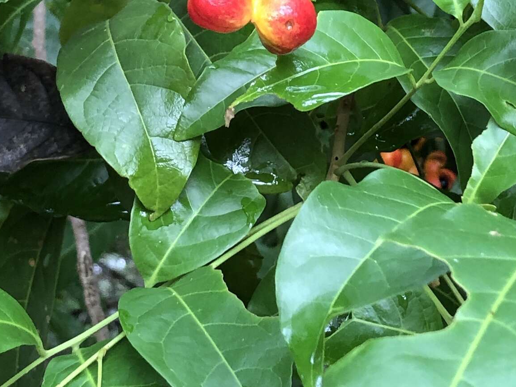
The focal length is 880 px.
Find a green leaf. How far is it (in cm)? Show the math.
Location: (347, 259)
Opposite edges: (288, 344), (407, 173)
Apparent span = sqrt((407 - 288)^2 + (344 - 173)^2) = 208 px
Actual span: about 4.7 cm
Distance from the camera = focal length * actual span / apparent span = 880 * 4.7 / 208 = 19.9 cm
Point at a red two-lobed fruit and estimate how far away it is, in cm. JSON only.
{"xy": [254, 6], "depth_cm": 24.3}
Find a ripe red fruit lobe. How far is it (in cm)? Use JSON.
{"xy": [281, 16], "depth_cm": 23.5}
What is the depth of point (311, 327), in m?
0.192
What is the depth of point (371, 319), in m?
0.243
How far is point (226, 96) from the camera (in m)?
0.252
